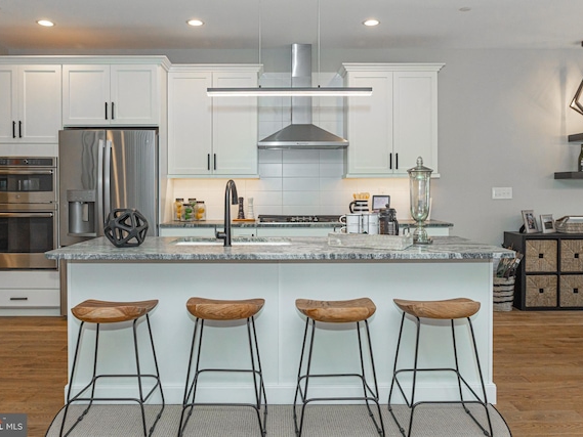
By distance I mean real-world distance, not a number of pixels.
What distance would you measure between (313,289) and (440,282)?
2.29 ft

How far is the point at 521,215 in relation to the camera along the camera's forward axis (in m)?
5.56

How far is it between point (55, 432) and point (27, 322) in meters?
2.48

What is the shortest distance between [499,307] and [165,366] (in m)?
3.55

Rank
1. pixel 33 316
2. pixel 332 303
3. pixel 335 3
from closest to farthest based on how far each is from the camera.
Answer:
pixel 332 303
pixel 335 3
pixel 33 316

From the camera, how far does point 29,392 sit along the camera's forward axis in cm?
307

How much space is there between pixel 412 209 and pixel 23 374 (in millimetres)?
2674

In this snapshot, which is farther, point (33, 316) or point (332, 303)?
point (33, 316)

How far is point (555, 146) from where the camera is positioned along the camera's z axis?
18.1ft

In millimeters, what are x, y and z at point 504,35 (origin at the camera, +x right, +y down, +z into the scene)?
(1998, -1720, 4971)

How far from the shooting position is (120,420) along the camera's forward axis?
2720mm

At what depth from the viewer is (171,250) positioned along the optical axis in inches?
110

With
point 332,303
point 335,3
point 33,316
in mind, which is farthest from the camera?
point 33,316

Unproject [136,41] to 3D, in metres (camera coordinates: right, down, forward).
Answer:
(-1.51, -1.73, 5.12)

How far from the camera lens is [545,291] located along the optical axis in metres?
5.19

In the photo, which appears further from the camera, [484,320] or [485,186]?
[485,186]

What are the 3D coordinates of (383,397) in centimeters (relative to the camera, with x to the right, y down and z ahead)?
(51, 98, 290)

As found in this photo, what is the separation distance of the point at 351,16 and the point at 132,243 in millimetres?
2775

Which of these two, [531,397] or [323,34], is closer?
[531,397]

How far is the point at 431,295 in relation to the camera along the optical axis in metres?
2.90

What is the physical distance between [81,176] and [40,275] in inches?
40.7

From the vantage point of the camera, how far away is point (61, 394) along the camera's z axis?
305cm

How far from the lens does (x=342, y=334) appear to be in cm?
289
